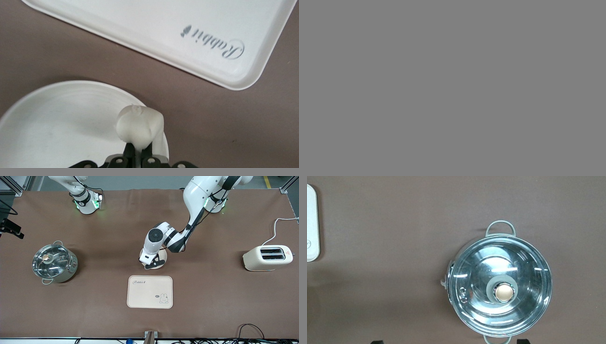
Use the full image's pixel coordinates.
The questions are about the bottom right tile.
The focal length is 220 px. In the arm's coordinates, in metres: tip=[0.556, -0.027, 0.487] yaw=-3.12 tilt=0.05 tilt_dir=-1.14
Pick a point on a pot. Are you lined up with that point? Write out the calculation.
Pot: pixel (499, 291)
Spot straight below the gripper: (462, 274)
Gap right in the picture ≈ 0.079 m
Gap up in the picture ≈ -0.027 m
Picture right, in the arm's axes = (cos(yaw), sin(yaw)) = (cos(-3.12), sin(-3.12)) = (-1.000, -0.022)
Picture up, in the arm's axes = (-sin(yaw), cos(yaw)) = (0.022, -1.000)
Move = gap right × picture right + gap up × picture up = 0.079 × (-1.000, -0.022) + (-0.027) × (0.022, -1.000) = (-0.080, 0.025) m
Goal = tip + move = (0.556, -0.027) + (-0.080, 0.025) = (0.476, -0.002) m
Length of the move = √((-0.080)² + 0.025²) = 0.084 m
Lined up (within 0.02 m)? 0.084 ≥ 0.02, so no
